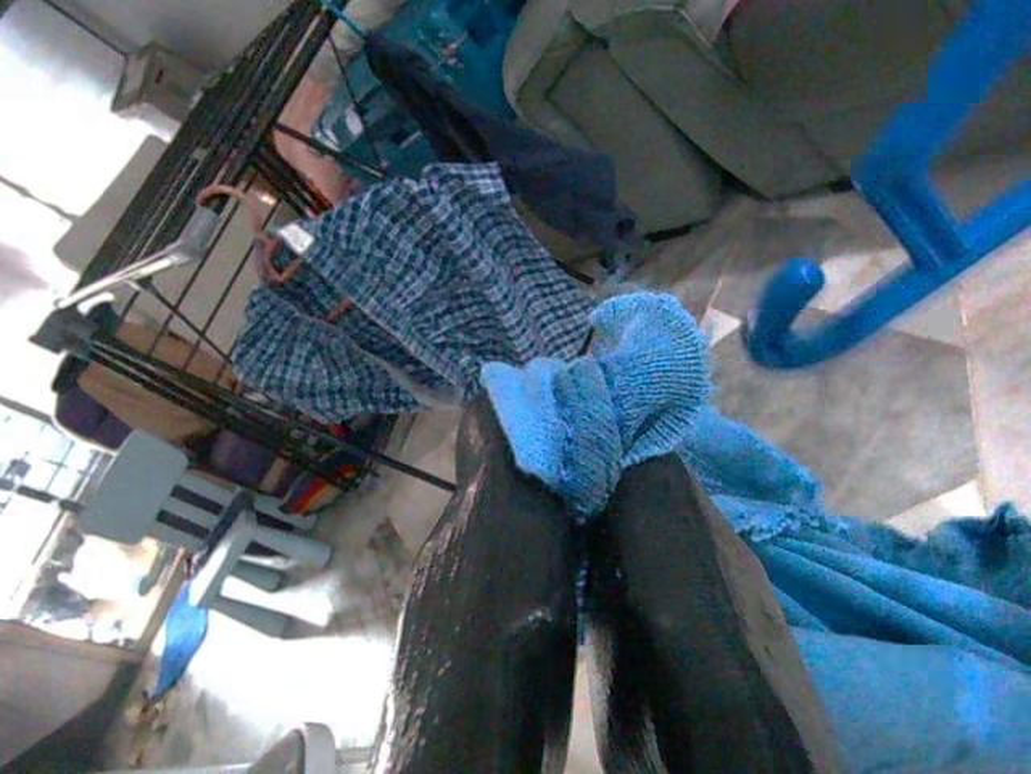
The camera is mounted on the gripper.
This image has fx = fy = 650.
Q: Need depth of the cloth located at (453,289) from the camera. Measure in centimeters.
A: Looks like 74.3 cm.
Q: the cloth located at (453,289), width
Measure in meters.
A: Just about 0.261 m.
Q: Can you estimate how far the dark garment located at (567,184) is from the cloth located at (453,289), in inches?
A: roughly 7.4 in
